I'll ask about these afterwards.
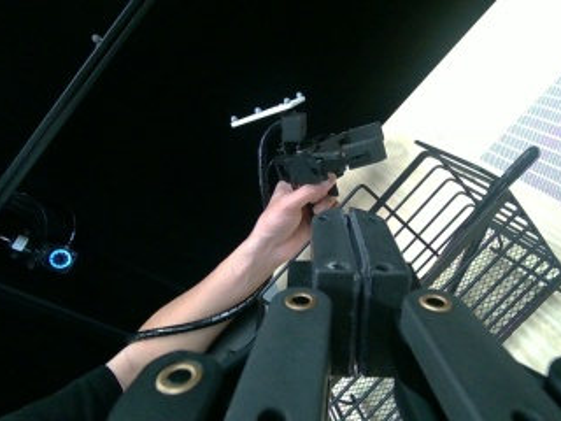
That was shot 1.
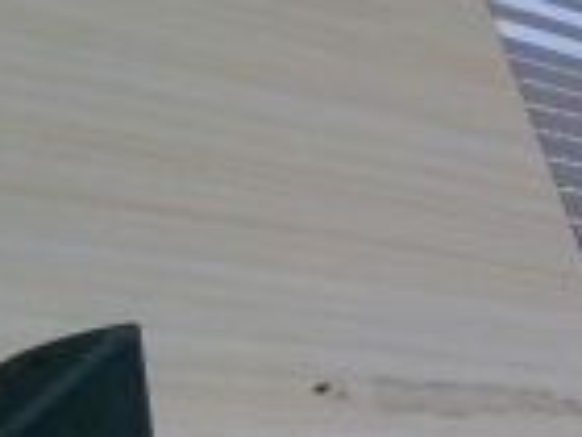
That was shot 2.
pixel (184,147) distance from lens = 211 mm
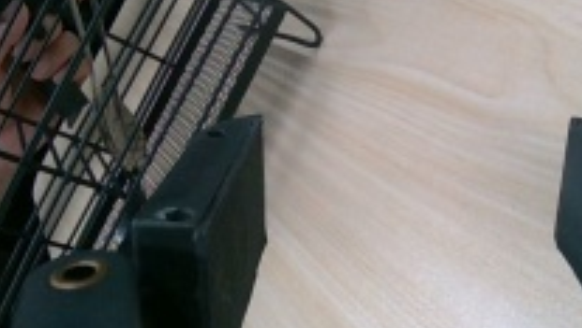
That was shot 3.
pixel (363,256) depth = 220 mm
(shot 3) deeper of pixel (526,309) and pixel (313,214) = pixel (313,214)
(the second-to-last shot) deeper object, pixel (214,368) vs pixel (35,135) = pixel (35,135)
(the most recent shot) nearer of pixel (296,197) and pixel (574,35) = pixel (574,35)
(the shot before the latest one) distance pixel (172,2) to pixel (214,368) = 122 mm
